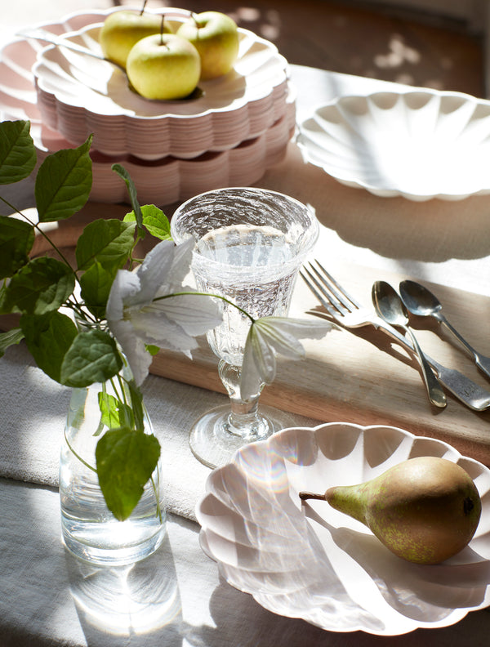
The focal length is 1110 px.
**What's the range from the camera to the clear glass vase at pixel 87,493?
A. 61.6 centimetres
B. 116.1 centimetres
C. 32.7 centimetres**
A

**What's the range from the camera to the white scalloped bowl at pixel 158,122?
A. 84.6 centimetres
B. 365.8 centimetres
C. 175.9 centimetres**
A

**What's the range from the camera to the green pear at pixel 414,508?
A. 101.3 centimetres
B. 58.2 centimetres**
B

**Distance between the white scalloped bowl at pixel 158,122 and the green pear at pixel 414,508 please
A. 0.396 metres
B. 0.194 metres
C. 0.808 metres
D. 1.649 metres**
A

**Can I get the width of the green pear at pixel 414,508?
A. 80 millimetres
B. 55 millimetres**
B

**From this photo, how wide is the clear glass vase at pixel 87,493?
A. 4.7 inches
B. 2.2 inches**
B

